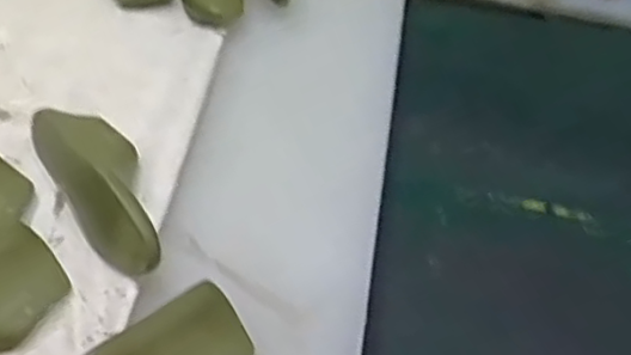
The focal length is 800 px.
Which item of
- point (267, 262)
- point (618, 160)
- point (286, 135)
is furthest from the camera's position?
point (618, 160)

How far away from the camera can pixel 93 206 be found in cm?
79.0

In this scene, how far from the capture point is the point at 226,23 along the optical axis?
1099mm

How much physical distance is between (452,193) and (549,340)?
218 millimetres

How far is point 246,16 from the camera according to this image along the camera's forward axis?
1.130 m

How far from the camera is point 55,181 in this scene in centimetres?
86.7

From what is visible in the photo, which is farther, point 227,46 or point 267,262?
point 227,46

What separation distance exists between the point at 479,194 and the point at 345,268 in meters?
0.243

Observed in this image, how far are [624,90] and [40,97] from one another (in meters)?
0.802

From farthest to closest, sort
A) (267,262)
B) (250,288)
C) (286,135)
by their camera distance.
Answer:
(286,135) > (267,262) > (250,288)

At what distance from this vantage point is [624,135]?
1158mm

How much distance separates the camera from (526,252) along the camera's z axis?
3.255ft

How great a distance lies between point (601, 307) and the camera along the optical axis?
960mm

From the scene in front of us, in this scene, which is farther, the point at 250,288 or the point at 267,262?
the point at 267,262

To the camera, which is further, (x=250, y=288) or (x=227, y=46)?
(x=227, y=46)

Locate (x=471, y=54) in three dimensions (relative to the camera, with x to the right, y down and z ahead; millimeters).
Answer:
(231, -186, 1286)

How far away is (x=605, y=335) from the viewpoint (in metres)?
0.930

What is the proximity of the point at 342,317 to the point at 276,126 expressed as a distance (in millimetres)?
279

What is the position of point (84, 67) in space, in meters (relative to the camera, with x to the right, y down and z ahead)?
(-0.303, -0.144, 1.026)

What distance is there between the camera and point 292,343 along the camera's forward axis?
2.485 feet

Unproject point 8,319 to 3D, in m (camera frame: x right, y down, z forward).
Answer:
(-0.280, 0.130, 0.699)

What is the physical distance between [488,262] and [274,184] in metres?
0.260

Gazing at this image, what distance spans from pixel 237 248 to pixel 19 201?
0.248 meters
